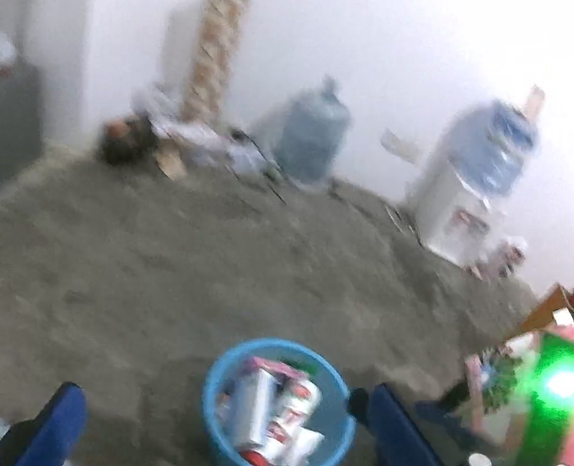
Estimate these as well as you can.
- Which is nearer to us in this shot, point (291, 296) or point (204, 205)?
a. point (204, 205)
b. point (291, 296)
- b. point (291, 296)
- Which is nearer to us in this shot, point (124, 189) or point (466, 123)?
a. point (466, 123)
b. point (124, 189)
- b. point (124, 189)
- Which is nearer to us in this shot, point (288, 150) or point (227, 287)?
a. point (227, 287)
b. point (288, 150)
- a. point (227, 287)
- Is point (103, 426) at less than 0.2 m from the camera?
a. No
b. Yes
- a. No
